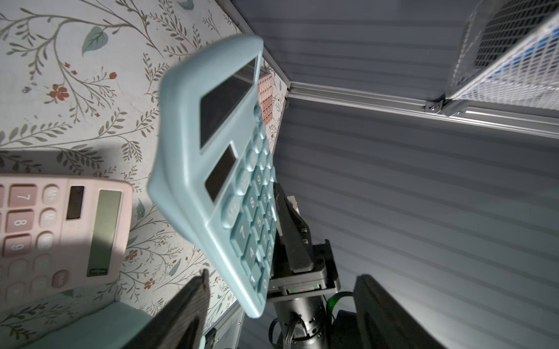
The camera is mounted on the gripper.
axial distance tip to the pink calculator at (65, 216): 3.6 inches
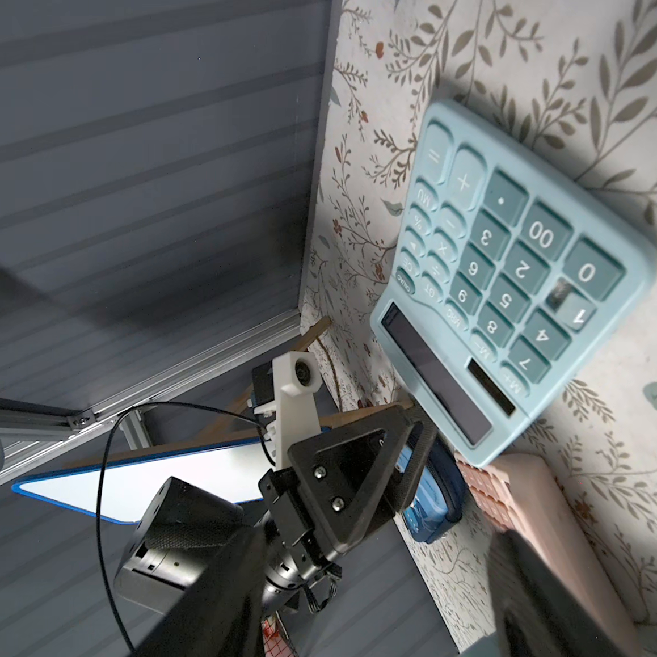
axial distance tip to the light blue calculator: 3.4 inches
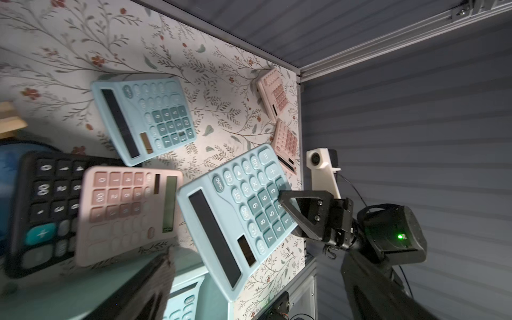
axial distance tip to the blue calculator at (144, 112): 9.5 inches
